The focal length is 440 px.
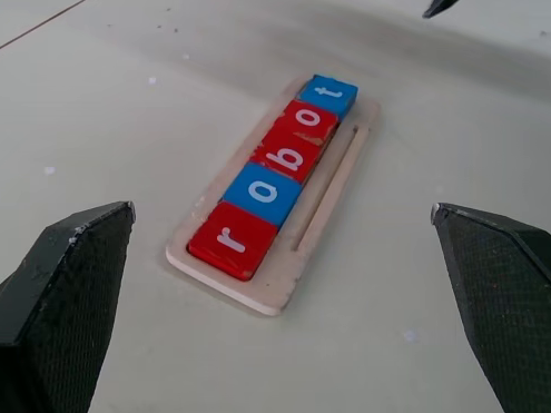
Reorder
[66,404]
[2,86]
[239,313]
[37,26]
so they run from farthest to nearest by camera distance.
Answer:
[37,26]
[2,86]
[239,313]
[66,404]

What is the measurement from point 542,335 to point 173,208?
0.579ft

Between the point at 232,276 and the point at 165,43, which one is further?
the point at 165,43

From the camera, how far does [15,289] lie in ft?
0.203

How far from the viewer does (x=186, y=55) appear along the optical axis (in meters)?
0.298

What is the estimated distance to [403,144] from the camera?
0.916 ft

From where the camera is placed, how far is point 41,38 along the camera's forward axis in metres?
0.273

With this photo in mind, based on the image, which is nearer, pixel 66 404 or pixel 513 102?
pixel 66 404

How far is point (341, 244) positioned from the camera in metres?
0.220

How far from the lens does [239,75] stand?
297 millimetres

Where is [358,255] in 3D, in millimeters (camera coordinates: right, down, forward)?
(40, 24, 218)

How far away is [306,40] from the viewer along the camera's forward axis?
13.34 inches

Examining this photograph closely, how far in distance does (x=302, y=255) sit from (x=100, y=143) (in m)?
0.125

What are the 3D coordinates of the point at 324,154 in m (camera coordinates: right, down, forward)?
(0.028, -0.030, 0.254)

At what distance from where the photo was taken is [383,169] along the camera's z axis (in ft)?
0.856

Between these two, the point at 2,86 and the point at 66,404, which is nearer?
the point at 66,404

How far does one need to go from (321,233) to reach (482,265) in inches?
5.46

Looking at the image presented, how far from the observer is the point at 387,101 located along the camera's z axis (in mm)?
305

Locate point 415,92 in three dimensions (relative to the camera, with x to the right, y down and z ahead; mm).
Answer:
(99, -81, 317)

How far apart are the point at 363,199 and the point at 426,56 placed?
17.5cm

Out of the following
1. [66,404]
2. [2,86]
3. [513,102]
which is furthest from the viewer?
[513,102]

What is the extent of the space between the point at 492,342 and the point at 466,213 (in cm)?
2.5
